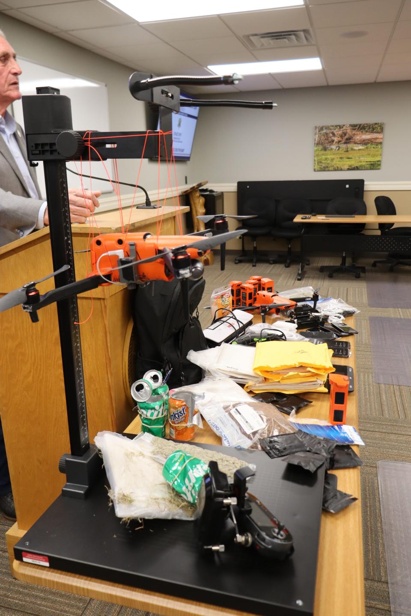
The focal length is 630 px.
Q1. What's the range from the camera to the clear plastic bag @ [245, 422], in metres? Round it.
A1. 1.86 metres.

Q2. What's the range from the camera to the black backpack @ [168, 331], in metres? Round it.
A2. 2.16 metres.

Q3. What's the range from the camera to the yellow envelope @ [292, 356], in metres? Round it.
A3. 2.14 metres.

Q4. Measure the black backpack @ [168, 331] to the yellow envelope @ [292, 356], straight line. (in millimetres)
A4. 434 millimetres.

